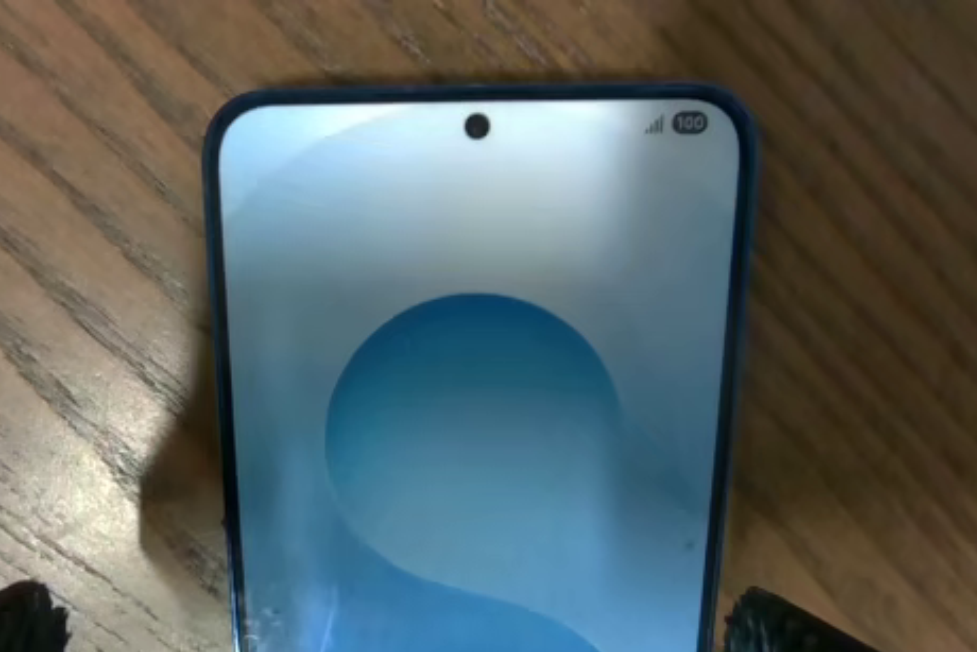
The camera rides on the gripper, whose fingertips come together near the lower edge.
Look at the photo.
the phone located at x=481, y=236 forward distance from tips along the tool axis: 2.4 centimetres
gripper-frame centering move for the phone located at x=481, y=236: 1.2 centimetres to the right, 4.8 centimetres up
